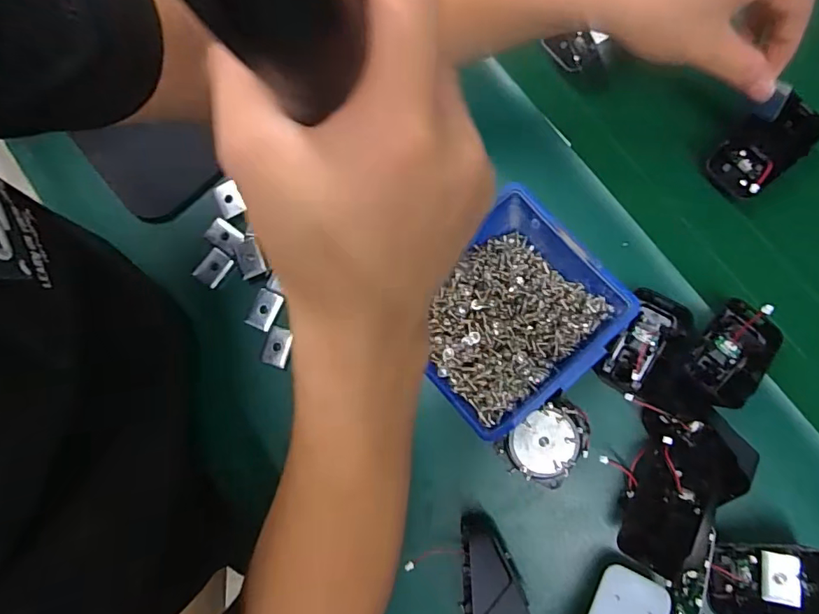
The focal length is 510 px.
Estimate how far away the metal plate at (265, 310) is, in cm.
37.0
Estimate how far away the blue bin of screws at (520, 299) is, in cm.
33.3
